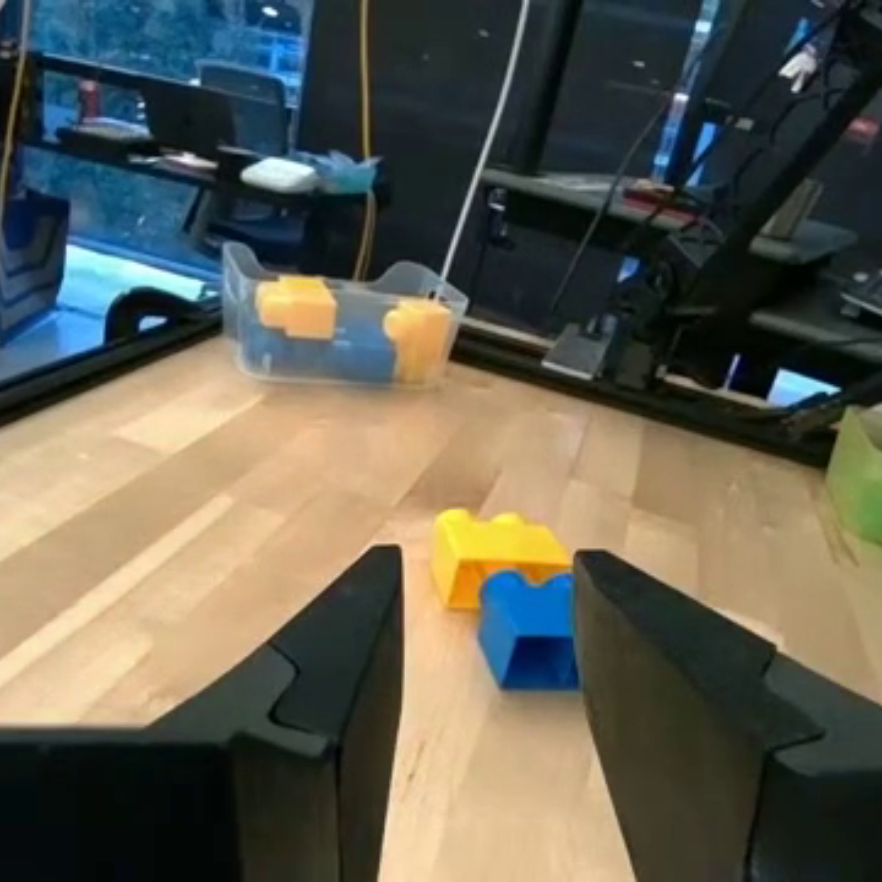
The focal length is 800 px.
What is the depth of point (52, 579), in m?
0.373
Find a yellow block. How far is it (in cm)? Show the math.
Pixel: (295, 297)
Edge pixels: (258, 308), (334, 308)
Apparent span = 334 − 258 = 76 px
True span ≈ 5.9 cm
Distance from the camera = focal length × true span ÷ apparent span = 800 × 5.9 ÷ 76 = 62.1 cm
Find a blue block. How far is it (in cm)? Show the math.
Pixel: (527, 625)
Edge pixels: (527, 584), (527, 689)
Apparent span = 689 − 584 = 105 px
True span ≈ 4.8 cm
Distance from the camera = focal length × true span ÷ apparent span = 800 × 4.8 ÷ 105 = 36.6 cm
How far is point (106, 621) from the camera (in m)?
0.354
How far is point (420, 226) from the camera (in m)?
3.137
